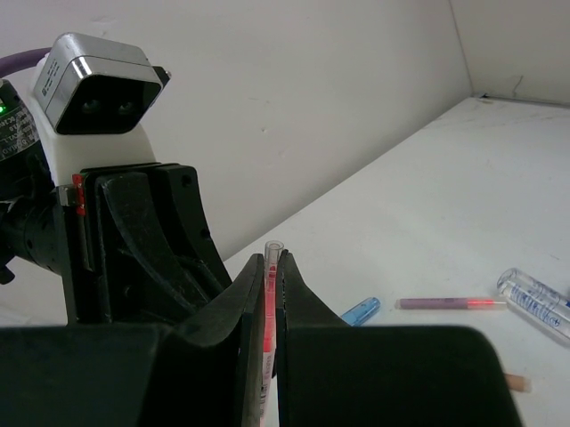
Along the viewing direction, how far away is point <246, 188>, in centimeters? 69.2 cm
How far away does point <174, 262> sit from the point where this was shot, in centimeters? 17.6 cm
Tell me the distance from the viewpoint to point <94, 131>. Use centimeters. 17.3 cm
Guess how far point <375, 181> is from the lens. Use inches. 26.6 in
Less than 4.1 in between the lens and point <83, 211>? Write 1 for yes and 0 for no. 0
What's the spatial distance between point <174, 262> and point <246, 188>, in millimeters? 523 mm
